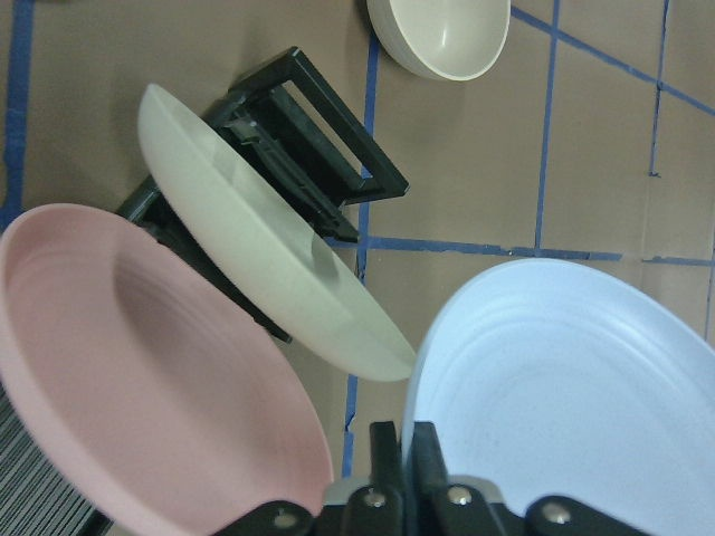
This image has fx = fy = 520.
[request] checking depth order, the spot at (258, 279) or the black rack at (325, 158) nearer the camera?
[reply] the spot at (258, 279)
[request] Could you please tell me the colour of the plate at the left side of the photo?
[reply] The plate on the left is pink.
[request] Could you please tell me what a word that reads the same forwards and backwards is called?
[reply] It is called a palindrome.
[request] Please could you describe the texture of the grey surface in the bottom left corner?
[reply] Ribbed, with parallel ridges.
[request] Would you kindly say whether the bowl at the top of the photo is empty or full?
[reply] It looks empty.
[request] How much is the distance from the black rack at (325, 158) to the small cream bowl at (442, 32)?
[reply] 19.3 cm
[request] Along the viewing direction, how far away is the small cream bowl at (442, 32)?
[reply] 45.0 cm
